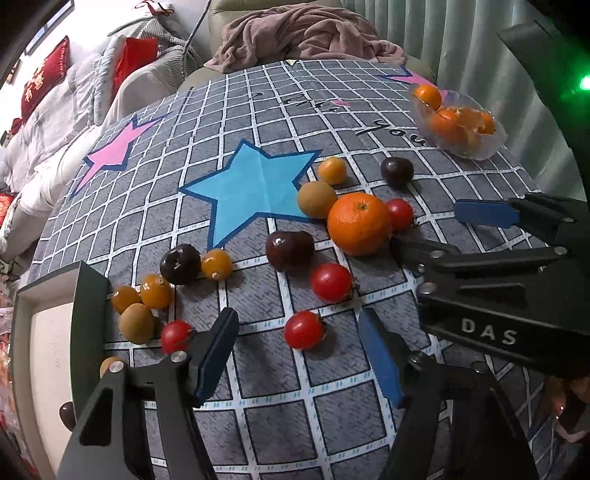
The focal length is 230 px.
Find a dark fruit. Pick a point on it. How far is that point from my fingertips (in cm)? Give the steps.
Where the fingertips would meet: pixel (297, 311), depth ≈ 13.1 cm
Dark fruit: pixel (287, 249), depth ≈ 12.7 cm
Ahead = object depth − fingertip depth = 12.7 − 13.1 = -0.4 cm
Right of the fingertips ≈ -0.5 cm
Down from the fingertips ≈ -3.7 cm
Total distance = √(ahead² + right² + down²) = √((-0.4)² + (-0.5)² + (-3.7)²) = 3.8 cm
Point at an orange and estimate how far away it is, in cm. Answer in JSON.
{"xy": [359, 224], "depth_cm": 12.1}
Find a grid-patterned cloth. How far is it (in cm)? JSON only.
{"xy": [285, 414], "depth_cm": 10.0}
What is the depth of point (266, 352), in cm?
11.8
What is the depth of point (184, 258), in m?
0.127
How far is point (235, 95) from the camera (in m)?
0.296
